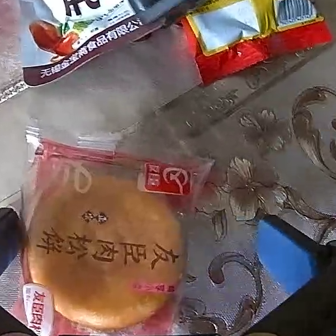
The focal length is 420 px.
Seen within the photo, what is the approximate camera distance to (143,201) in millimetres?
139

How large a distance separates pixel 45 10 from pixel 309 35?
0.13 meters

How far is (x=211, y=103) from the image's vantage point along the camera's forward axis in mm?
184

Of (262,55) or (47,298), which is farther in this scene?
(262,55)

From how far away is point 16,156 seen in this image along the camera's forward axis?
6.48 inches

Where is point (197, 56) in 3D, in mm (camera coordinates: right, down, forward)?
(14, -51, 186)

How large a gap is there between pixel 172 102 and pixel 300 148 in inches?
2.41

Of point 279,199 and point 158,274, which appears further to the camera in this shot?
point 279,199

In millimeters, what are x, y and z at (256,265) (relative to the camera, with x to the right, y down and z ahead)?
(36, 40, 163)

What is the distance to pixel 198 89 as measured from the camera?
0.19 meters

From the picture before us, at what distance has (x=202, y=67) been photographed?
0.19m

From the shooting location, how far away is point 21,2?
18.7cm

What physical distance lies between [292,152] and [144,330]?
0.10m

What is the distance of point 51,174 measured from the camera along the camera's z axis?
139mm

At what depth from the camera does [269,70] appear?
19.5 centimetres

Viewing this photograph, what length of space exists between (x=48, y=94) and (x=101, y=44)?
0.03m

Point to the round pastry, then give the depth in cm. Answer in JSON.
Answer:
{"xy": [106, 250], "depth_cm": 13.3}

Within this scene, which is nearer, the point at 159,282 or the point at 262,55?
the point at 159,282
